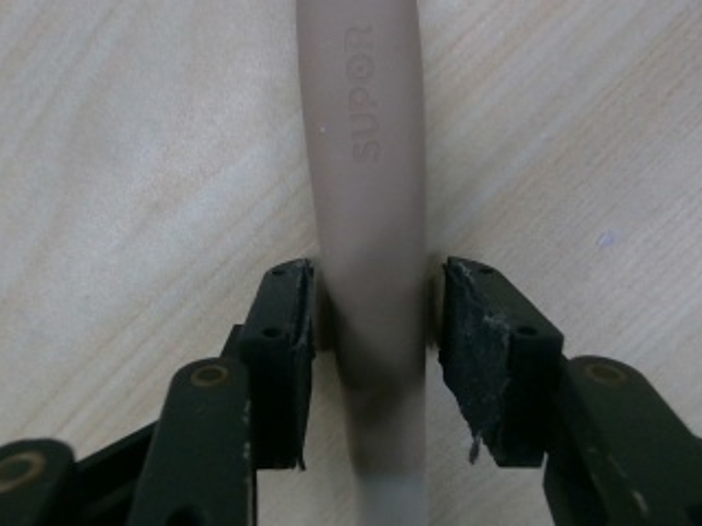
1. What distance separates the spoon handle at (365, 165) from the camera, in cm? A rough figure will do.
I'd say 8 cm.
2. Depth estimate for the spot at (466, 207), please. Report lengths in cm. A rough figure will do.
Close to 11 cm.
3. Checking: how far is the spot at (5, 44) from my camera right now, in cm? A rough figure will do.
10 cm or so.
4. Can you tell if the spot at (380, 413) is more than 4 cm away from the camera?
yes
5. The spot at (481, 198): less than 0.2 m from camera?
yes
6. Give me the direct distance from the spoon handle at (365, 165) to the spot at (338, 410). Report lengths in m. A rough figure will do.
Roughly 0.06 m.
